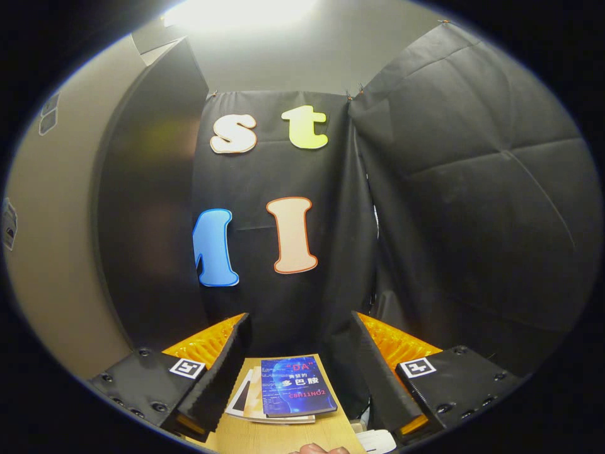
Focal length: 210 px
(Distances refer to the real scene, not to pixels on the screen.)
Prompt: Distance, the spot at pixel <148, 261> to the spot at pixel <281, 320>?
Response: They're about 25.1 inches apart.

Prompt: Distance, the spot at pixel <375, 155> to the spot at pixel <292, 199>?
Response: They're about 14.5 inches apart.

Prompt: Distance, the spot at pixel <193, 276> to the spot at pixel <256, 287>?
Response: They're about 12.6 inches apart.

